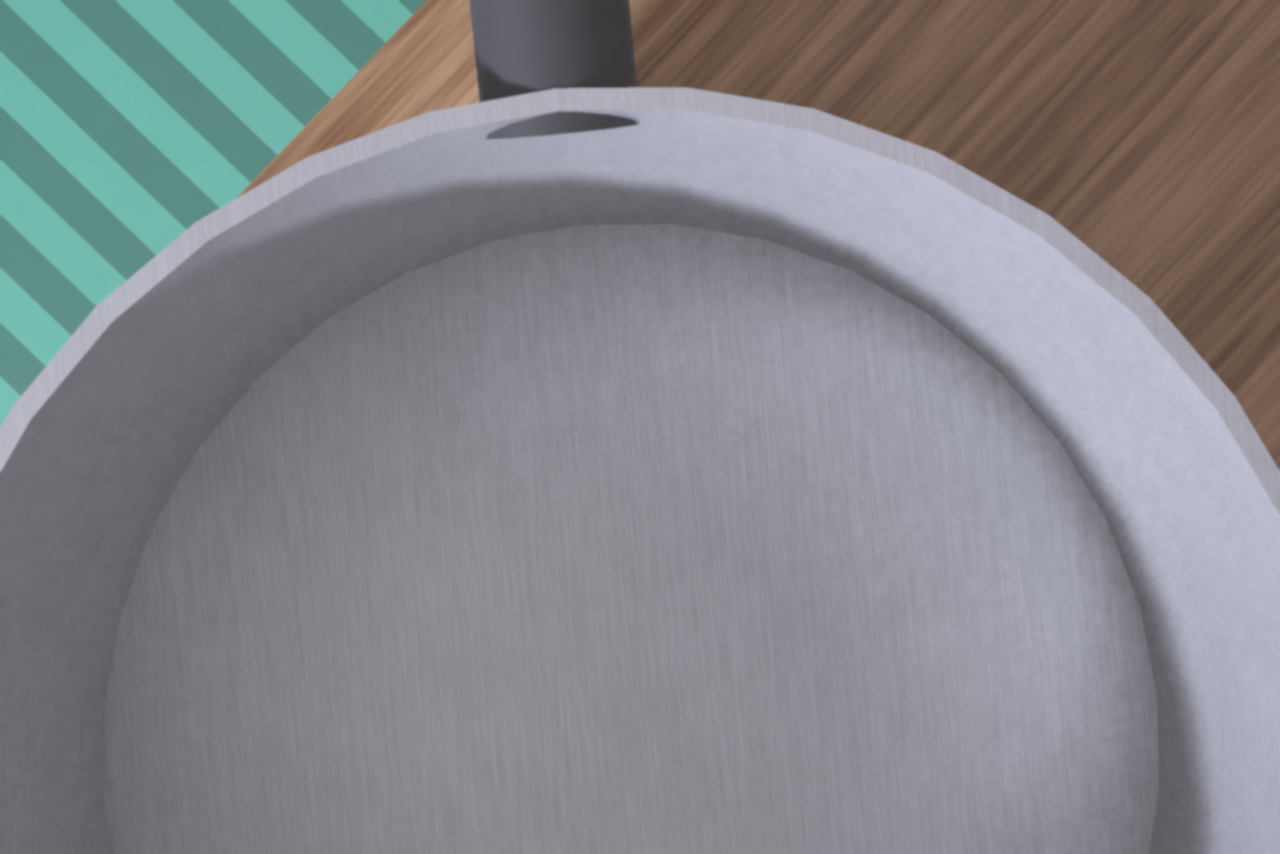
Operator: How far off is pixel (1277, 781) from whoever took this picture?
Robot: Approximately 0.367 m.
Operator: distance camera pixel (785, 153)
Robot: Approximately 0.356 m.
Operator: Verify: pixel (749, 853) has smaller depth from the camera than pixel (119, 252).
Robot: Yep.
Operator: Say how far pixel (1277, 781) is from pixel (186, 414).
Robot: Approximately 0.185 m.
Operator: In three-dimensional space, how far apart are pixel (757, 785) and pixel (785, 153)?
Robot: Approximately 0.135 m.
